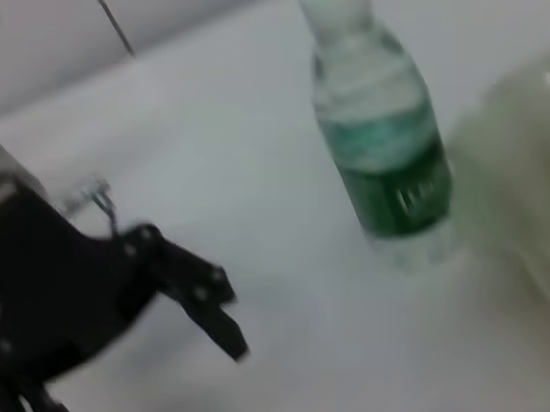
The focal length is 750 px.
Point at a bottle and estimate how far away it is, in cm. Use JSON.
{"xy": [374, 110], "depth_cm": 36.7}
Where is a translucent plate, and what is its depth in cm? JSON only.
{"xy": [504, 144], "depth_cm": 43.5}
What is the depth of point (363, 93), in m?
0.36
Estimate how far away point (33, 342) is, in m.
0.31
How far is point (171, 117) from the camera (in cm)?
65.2
